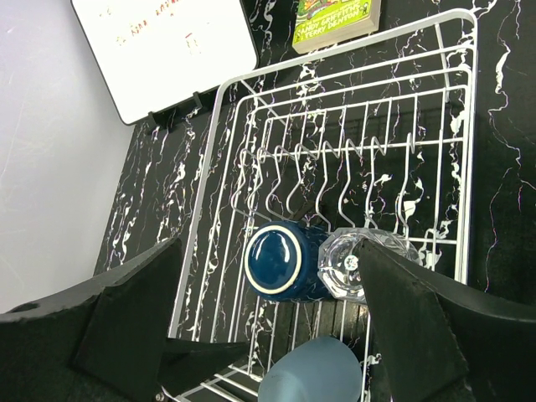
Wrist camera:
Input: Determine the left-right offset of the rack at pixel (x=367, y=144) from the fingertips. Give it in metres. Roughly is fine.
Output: right 0.13 m
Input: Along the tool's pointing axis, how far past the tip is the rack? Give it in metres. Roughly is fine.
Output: 0.25 m
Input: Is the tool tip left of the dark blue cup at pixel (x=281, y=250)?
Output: yes
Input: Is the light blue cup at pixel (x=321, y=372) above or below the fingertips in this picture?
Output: below
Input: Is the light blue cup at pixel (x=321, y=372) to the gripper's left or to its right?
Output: right
